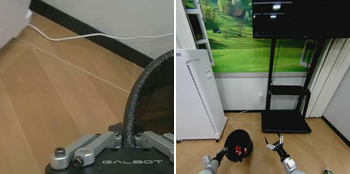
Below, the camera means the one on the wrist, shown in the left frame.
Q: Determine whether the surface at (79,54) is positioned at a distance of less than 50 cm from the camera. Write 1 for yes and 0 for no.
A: 0
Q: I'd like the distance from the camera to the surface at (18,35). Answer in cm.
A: 79.2 cm
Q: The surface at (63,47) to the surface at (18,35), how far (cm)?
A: 16.2 cm
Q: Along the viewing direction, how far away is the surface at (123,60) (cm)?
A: 95.5 cm
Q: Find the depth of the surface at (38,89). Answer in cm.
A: 63.9 cm
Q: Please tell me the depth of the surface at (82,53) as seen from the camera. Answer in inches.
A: 34.1 in
